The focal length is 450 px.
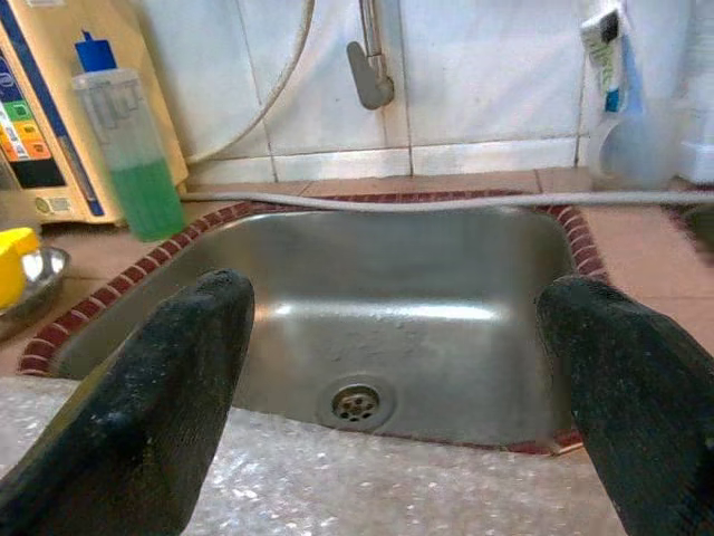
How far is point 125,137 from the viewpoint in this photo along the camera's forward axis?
43.5 cm

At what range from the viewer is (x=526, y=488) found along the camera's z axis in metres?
0.166

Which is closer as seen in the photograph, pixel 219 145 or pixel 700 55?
pixel 700 55

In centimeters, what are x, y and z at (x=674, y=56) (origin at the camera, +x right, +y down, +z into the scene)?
(31.5, -20.3, 43.9)

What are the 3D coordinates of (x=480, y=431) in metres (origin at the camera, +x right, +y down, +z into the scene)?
(0.111, 0.152, 0.397)

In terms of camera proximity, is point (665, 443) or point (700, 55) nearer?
point (665, 443)

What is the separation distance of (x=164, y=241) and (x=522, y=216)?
375 millimetres

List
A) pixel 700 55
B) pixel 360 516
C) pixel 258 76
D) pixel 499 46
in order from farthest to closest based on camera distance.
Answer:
1. pixel 258 76
2. pixel 499 46
3. pixel 700 55
4. pixel 360 516

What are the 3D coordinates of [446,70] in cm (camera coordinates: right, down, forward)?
(10.1, -21.3, 49.7)

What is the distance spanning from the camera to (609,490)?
0.250ft

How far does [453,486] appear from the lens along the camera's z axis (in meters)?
0.168

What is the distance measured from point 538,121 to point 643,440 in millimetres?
495

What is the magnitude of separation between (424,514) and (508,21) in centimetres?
47.5

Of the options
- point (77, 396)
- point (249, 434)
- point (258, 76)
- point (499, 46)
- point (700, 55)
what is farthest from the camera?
point (258, 76)

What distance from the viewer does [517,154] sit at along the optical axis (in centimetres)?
51.8

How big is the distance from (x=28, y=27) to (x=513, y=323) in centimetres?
55.0

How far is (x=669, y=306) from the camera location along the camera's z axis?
0.270m

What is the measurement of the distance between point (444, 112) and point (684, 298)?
32.8 cm

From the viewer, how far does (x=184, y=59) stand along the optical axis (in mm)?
566

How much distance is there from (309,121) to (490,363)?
14.15 inches

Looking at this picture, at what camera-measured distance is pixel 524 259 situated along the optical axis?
454 mm

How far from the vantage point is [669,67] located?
0.443 metres

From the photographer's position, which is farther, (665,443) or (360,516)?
(360,516)
